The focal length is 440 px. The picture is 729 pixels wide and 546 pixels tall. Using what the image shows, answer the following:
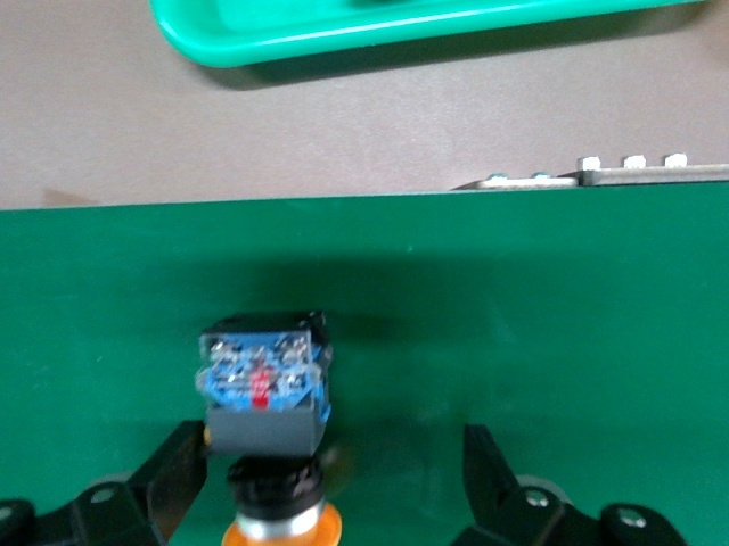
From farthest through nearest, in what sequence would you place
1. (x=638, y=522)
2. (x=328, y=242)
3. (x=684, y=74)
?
1. (x=684, y=74)
2. (x=328, y=242)
3. (x=638, y=522)

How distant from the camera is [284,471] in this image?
0.127 m

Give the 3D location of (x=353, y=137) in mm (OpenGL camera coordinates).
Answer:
(-7, 66, -209)

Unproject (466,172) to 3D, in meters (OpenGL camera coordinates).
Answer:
(0.047, 0.049, -0.209)

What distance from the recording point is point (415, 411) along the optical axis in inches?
5.97

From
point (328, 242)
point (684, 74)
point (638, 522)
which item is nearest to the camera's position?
point (638, 522)

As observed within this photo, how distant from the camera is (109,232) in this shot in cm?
14.8

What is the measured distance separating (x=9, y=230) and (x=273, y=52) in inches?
4.68

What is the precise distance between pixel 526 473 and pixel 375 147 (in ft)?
0.497

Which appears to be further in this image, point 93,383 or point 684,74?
point 684,74

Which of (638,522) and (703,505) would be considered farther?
(703,505)

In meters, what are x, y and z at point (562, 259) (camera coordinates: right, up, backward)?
(0.064, 0.005, -0.143)

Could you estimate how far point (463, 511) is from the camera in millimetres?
156

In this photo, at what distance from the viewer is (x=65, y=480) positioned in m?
0.160

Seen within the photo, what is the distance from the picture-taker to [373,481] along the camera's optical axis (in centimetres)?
15.5

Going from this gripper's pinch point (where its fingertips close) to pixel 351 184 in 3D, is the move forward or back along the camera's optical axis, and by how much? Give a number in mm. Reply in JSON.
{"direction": "forward", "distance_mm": 49}

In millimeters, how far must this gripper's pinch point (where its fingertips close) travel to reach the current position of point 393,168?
122

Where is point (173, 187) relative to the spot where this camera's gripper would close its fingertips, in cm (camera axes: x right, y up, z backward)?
(-8.5, 10.3, -5.4)

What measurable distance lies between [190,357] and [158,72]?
0.144 metres

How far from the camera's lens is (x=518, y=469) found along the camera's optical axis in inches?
6.05

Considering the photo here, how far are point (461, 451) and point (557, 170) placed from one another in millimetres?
135

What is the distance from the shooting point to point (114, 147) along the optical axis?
0.216 metres

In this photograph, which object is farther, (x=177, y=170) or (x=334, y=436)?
(x=177, y=170)

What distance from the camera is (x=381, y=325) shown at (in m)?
0.148

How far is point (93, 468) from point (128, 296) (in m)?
0.066

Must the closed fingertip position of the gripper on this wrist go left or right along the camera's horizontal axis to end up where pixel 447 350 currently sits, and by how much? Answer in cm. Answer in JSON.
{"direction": "right", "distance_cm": 3.8}

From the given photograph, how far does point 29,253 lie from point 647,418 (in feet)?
0.724
